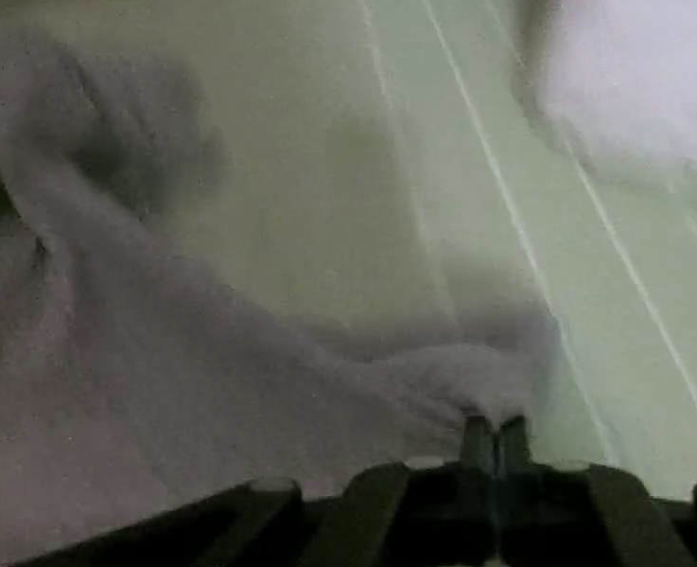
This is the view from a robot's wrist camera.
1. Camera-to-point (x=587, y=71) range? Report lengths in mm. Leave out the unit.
290
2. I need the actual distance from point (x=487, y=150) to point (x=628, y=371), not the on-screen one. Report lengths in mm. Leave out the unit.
129
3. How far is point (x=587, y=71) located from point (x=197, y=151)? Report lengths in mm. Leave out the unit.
183
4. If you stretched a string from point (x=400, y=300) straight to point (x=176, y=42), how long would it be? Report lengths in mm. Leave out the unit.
233
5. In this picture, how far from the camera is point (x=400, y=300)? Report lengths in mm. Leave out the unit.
258
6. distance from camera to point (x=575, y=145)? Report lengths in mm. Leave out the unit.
312
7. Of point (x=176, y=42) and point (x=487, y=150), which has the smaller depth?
point (x=487, y=150)
